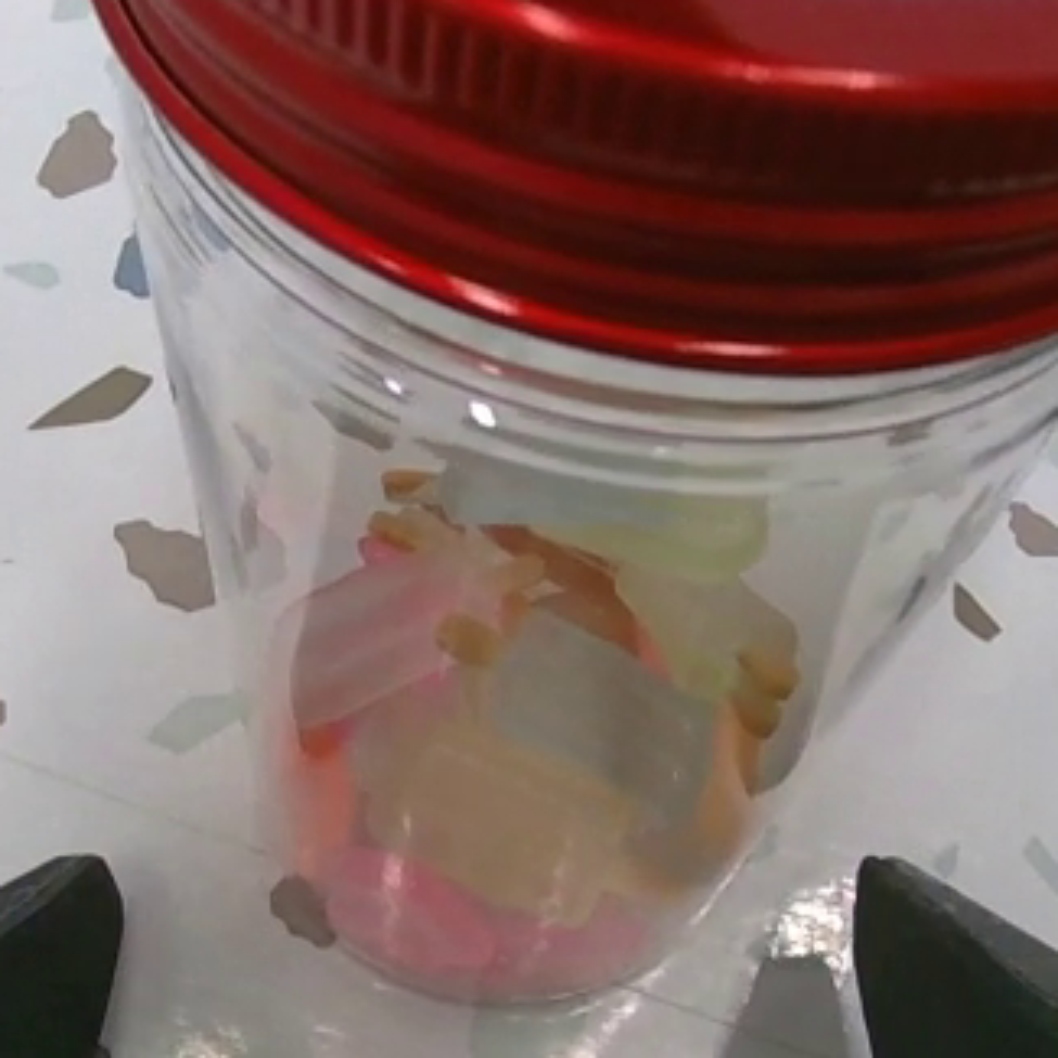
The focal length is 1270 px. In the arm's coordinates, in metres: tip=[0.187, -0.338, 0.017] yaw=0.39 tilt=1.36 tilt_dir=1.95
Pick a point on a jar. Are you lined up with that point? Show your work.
Jar: at (642, 262)
Where the gripper would land if lowered straight down: (481, 887)
Offset right in the picture ≈ 0.003 m
Offset up in the picture ≈ -0.008 m, after correcting for the viewing angle (in raw pixels, the point is above the landing spot)
Picture right, in the arm's axes = (cos(yaw), sin(yaw)) = (cos(0.39), sin(0.39)) = (0.925, 0.380)
Picture up, in the arm's axes = (-sin(yaw), cos(yaw)) = (-0.380, 0.925)
Move = offset right * picture right + offset up * picture up = 0.003 * (0.925, 0.380) + (-0.008) * (-0.380, 0.925) = (0.006, -0.006) m
New position = tip + move = (0.187, -0.338) + (0.006, -0.006) = (0.193, -0.344) m
Length of the move = sqrt(0.006^2 + (-0.006)^2) = 0.008 m
Lined up (within 0.02 m)? 0.008 < 0.02, so yes
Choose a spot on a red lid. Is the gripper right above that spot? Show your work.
Red lid: at (730, 128)
Where the gripper would land if lowered straight down: (481, 887)
Offset right in the picture ≈ 0.005 m
Offset up in the picture ≈ -0.009 m, after correcting for the viewing angle (in raw pixels, the point is above the landing spot)
Picture right, in the arm's axes = (cos(yaw), sin(yaw)) = (cos(0.39), sin(0.39)) = (0.925, 0.380)
Picture up, in the arm's axes = (-sin(yaw), cos(yaw)) = (-0.380, 0.925)
Move = offset right * picture right + offset up * picture up = 0.005 * (0.925, 0.380) + (-0.009) * (-0.380, 0.925) = (0.008, -0.006) m
New position = tip + move = (0.187, -0.338) + (0.008, -0.006) = (0.195, -0.344) m
Length of the move = sqrt(0.008^2 + (-0.006)^2) = 0.010 m
Lined up (within 0.02 m)? 0.010 < 0.02, so yes
